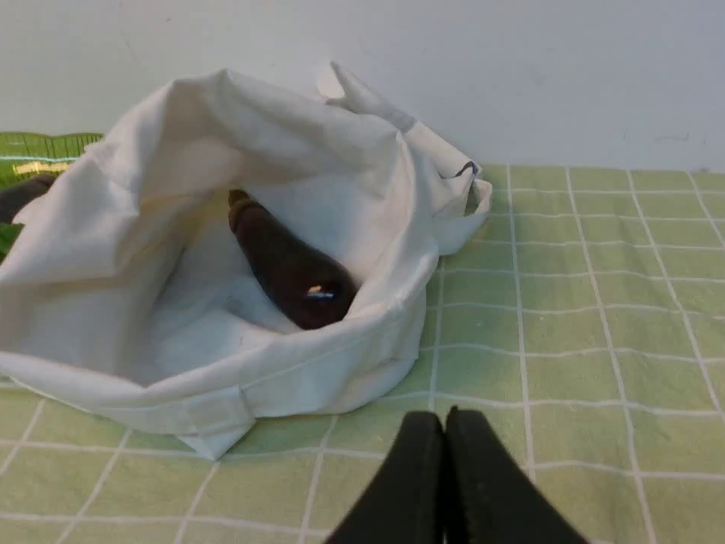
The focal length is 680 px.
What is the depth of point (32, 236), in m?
0.288
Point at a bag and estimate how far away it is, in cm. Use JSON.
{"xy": [190, 227], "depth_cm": 41.5}
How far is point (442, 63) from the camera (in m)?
0.524
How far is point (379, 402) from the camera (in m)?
0.346
